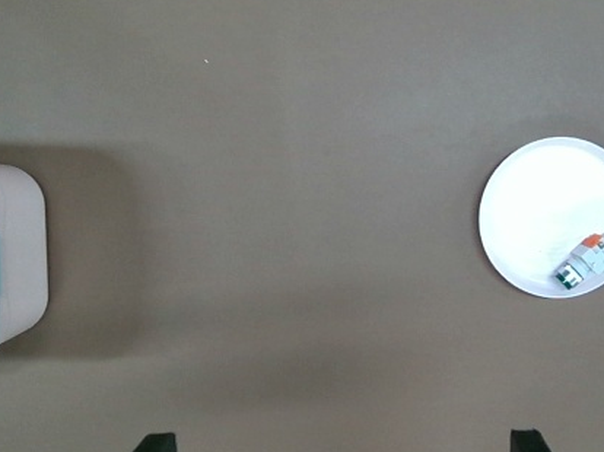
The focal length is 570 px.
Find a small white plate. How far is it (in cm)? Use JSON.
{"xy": [560, 217], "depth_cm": 65.5}
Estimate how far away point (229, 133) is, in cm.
65.6
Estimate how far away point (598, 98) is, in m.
0.647
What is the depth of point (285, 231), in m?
0.665
